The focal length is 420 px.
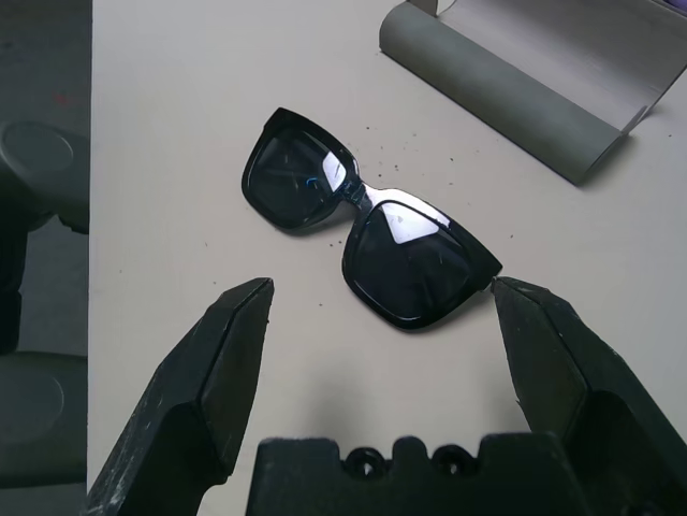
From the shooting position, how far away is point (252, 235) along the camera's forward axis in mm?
203

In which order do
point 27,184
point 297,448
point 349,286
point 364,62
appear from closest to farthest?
point 297,448
point 349,286
point 364,62
point 27,184

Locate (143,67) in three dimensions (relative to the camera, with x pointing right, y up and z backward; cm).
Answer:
(-11.8, 11.5, -25.3)

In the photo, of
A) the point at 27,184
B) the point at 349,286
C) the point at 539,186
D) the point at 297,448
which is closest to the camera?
the point at 297,448

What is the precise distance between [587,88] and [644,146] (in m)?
0.049

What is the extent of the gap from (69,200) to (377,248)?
0.354 m

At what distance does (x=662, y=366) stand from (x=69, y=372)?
0.372 meters

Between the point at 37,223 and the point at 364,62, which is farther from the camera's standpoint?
the point at 37,223

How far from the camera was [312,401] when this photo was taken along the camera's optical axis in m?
0.170

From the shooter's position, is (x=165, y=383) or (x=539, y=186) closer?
(x=165, y=383)

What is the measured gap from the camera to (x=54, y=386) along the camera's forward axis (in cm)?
30.3

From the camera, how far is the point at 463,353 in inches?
7.13

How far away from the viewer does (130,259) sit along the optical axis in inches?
7.65

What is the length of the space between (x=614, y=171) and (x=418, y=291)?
0.463ft

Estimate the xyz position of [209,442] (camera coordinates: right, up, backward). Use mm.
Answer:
(-25, -35, -81)

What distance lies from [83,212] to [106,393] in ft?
1.036

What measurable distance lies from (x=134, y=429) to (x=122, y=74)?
24.4 cm

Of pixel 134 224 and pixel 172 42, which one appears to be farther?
pixel 172 42

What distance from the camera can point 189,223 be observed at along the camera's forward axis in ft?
0.672

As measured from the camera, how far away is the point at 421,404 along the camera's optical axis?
6.72 inches

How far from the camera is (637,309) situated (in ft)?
0.635

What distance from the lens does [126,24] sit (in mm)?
271

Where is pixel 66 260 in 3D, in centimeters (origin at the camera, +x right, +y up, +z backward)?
(-74.3, -0.8, -114.1)
